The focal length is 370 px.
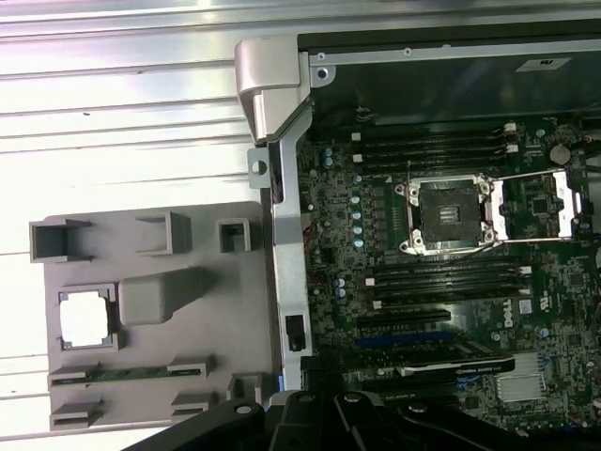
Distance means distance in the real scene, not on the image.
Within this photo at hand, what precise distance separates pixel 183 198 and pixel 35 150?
0.525 feet

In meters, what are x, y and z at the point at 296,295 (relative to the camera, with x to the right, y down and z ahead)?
(-0.002, 0.036, 0.205)

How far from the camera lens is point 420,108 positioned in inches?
12.86

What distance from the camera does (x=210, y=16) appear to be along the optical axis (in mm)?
384

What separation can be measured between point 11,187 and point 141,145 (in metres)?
0.14

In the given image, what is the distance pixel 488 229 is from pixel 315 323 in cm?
19.0

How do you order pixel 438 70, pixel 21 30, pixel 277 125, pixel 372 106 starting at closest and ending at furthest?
pixel 277 125 → pixel 438 70 → pixel 372 106 → pixel 21 30

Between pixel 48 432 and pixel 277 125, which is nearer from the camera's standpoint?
pixel 277 125

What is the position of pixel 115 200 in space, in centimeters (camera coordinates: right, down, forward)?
(-18.7, -3.0, 37.3)

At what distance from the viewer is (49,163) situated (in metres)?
0.37

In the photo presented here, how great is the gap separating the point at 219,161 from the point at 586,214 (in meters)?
0.37

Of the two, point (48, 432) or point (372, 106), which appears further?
point (48, 432)

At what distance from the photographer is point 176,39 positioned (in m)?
0.38

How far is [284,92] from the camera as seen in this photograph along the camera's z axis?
212 millimetres

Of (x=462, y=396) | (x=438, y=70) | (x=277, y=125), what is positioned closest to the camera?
(x=277, y=125)

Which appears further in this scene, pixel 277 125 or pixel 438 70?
pixel 438 70

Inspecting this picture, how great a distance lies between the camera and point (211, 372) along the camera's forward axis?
0.36m

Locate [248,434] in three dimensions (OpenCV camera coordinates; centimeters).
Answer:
(-1.5, 5.7, 10.3)

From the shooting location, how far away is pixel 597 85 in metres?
0.30

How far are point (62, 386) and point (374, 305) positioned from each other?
0.29m

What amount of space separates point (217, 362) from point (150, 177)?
19.7 centimetres

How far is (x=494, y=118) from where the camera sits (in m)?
0.36

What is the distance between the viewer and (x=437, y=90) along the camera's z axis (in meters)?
0.28
